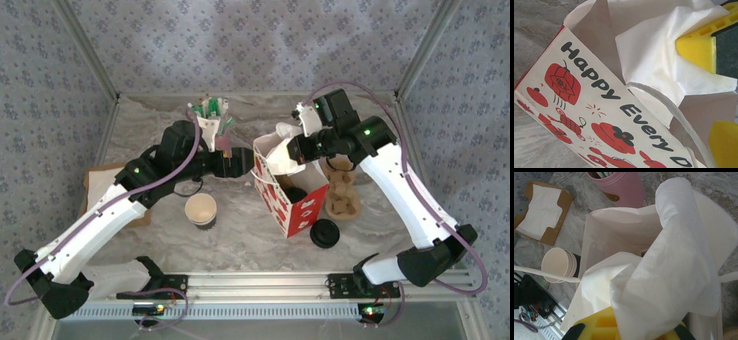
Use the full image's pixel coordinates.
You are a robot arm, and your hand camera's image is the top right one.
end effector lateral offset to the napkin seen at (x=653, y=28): Right: 4.2 centimetres.
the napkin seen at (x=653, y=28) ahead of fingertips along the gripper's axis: 10.5 centimetres.
